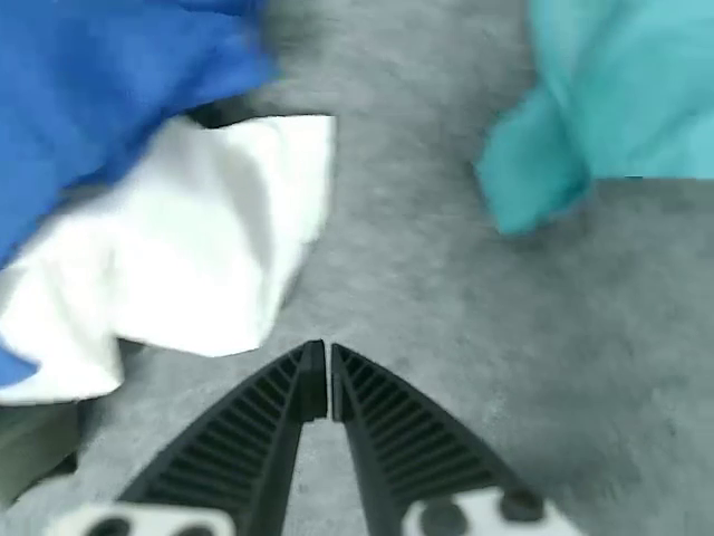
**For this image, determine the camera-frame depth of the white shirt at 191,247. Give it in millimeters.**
Roughly 201 mm from the viewpoint.

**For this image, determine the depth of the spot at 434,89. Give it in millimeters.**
Roughly 263 mm from the viewpoint.

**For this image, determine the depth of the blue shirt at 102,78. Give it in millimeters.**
Roughly 160 mm from the viewpoint.

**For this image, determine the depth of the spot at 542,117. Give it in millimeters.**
Roughly 245 mm from the viewpoint.

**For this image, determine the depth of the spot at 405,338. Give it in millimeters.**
Roughly 266 mm from the viewpoint.

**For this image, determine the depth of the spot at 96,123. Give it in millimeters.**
Roughly 161 mm from the viewpoint.

